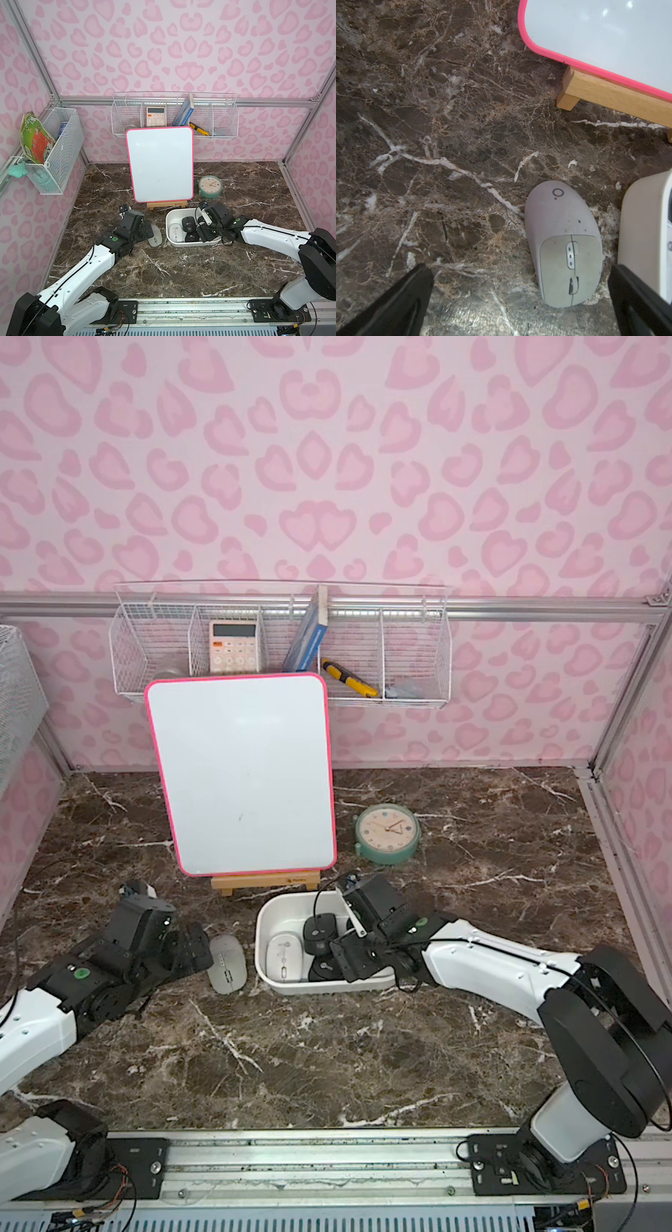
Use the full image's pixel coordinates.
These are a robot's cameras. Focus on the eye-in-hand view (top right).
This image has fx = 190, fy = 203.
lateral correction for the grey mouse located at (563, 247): Right.
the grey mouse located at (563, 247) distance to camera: 15.7 cm.
